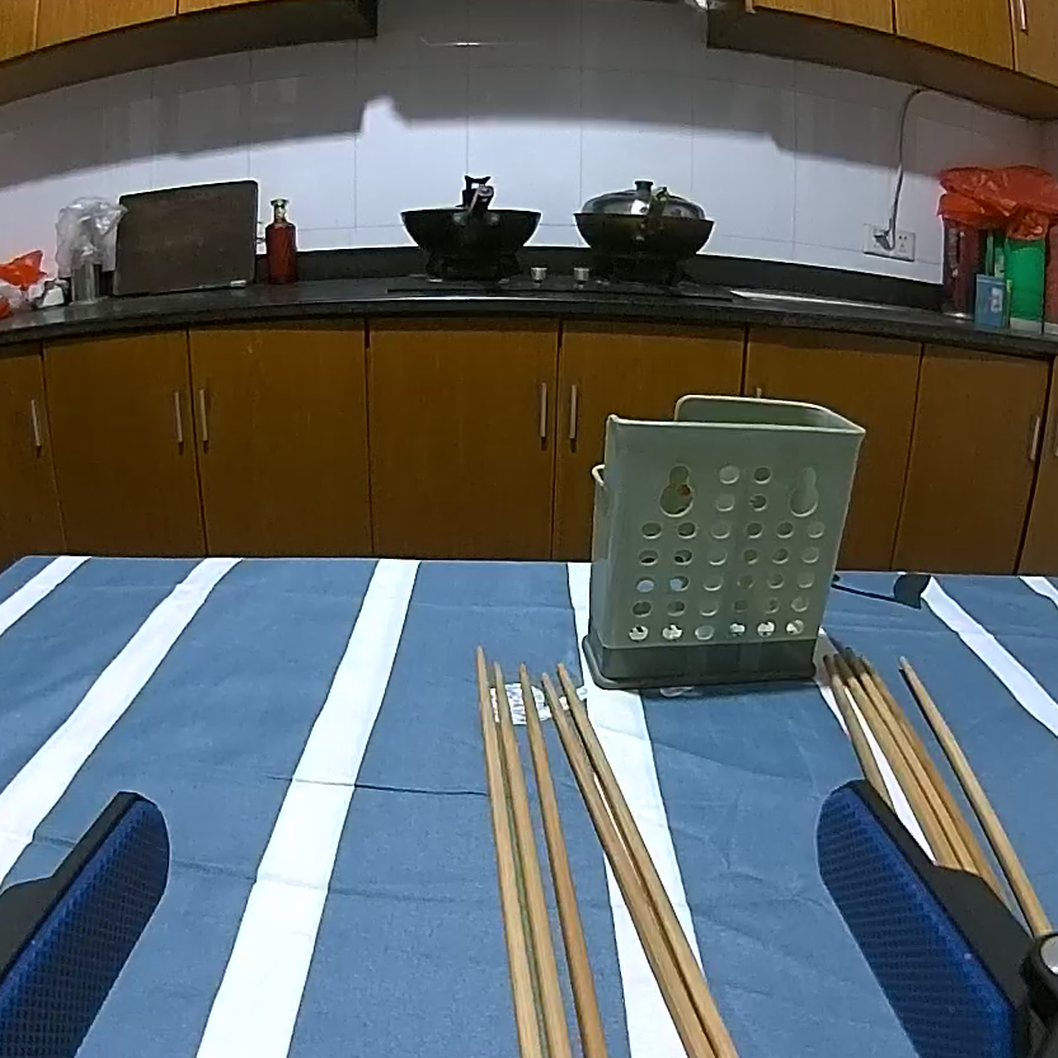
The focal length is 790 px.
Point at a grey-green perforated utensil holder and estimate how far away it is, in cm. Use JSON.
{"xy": [719, 504], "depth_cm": 37.8}
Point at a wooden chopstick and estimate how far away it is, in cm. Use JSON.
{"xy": [606, 774], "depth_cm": 33.6}
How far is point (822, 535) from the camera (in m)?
0.390
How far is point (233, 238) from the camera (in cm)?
191.0
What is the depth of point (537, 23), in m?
1.736
